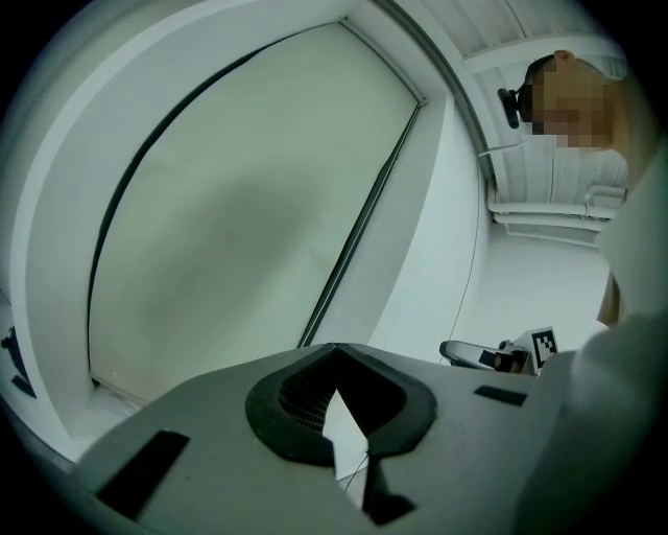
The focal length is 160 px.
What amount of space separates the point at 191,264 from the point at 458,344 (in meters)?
0.623

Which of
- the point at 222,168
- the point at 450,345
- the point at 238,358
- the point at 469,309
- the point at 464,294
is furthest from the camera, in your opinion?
the point at 469,309

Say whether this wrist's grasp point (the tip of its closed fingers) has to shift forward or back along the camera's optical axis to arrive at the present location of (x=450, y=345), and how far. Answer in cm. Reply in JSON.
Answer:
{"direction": "forward", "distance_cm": 7.9}

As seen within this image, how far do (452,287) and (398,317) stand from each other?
466mm

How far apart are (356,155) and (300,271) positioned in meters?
0.522

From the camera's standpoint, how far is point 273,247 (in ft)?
1.569

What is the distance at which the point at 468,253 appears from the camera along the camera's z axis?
2.578 feet

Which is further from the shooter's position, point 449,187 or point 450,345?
point 449,187

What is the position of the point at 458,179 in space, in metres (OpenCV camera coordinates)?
(0.616, -0.440, 0.610)

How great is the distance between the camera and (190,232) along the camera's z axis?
34.1 cm

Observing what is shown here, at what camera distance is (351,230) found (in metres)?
0.622

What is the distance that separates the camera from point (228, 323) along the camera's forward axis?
433 mm

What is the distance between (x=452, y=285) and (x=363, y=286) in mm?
518

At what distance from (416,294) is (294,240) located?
1.430ft

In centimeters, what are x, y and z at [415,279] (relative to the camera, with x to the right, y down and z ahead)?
(25.0, 3.8, 45.8)

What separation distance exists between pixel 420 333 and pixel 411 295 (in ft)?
0.704

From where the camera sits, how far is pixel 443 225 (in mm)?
527

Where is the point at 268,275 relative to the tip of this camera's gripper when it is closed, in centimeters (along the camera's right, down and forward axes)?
(-22.1, -2.7, 37.4)

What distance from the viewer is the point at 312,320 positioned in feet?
1.903

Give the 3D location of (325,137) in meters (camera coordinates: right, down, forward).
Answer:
(-0.037, -0.481, 0.488)

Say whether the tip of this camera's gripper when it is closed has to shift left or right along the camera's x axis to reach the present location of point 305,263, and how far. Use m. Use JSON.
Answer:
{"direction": "left", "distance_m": 0.112}

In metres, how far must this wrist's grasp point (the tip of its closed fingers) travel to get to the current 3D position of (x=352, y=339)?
0.365

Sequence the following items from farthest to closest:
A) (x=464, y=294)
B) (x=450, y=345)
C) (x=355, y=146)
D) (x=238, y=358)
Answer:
(x=464, y=294) > (x=355, y=146) > (x=238, y=358) > (x=450, y=345)

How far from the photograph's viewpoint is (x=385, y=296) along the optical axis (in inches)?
16.41

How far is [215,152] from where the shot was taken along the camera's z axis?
1.075ft

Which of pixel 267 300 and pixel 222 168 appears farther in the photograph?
pixel 267 300

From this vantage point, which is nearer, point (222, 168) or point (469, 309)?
point (222, 168)
